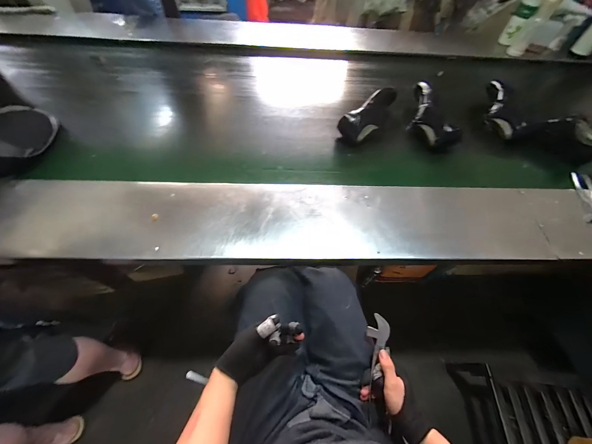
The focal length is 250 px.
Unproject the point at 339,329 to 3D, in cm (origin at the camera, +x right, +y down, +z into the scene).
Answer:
(9.1, 22.5, 53.2)

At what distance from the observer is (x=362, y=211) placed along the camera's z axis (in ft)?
2.22

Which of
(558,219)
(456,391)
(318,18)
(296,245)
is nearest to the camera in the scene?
(296,245)

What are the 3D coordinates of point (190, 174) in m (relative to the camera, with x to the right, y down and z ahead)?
(-0.538, -0.242, 1.292)

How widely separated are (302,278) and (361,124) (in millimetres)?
534

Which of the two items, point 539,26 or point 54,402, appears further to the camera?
point 539,26

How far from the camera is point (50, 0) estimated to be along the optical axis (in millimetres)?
1269

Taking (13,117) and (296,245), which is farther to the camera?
(13,117)

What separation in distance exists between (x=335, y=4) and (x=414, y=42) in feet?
1.93

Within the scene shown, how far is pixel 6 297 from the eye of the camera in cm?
100.4

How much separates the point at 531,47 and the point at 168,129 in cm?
204.5

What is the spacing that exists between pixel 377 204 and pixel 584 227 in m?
0.58

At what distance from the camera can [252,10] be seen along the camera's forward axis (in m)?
1.88

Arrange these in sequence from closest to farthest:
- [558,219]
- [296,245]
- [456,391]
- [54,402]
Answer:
[296,245], [558,219], [54,402], [456,391]

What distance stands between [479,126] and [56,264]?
1.77 metres

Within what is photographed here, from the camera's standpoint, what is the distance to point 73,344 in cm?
72.6

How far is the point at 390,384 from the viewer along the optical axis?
454 mm

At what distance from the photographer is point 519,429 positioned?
848 millimetres

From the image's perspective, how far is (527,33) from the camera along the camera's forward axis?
3.757ft

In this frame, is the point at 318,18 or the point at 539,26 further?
the point at 318,18

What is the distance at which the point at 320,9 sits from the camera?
166.4 centimetres

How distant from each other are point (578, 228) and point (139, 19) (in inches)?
75.08

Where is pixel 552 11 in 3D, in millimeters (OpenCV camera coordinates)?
(1095, -897, 1081)
